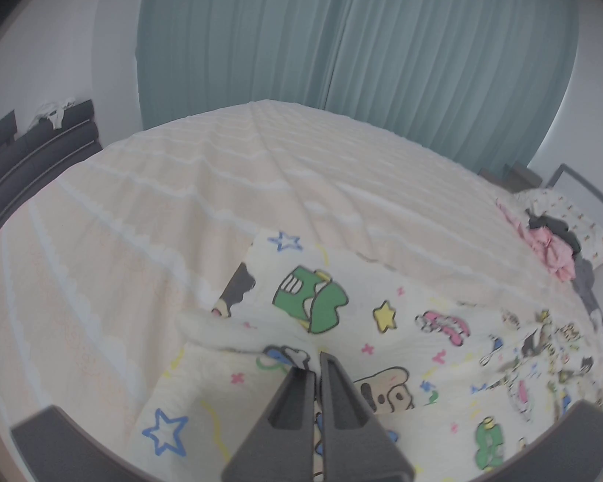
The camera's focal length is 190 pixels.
The photo places the spot at pixel (357, 225) at a depth of 21.8 cm.
The spot at pixel (304, 311) lies at roughly 10.9 cm from the camera.
Seen from the camera, the spot at pixel (434, 136) lies further off than the spot at pixel (187, 337) by about 94.7 cm.
From where the picture was taken, the spot at pixel (347, 84) is about 99.1 cm away.
Seen from the camera, the spot at pixel (301, 301) lies at a depth of 11.3 cm.
Along the camera's viewing axis, the spot at pixel (405, 293) is 12.7 cm out.
